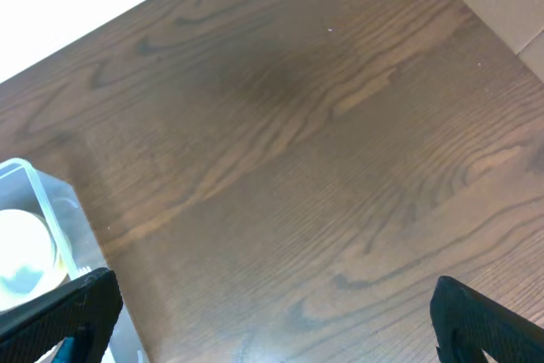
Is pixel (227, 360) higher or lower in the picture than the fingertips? Pixel (227, 360) is lower in the picture.
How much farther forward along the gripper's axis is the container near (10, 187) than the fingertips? The container near (10, 187) is 29.0 cm ahead.
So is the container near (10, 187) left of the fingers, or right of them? The answer is left.
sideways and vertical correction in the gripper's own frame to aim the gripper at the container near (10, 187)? The gripper should go 32.7 cm left and 10.4 cm down.
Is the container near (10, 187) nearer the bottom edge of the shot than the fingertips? No.
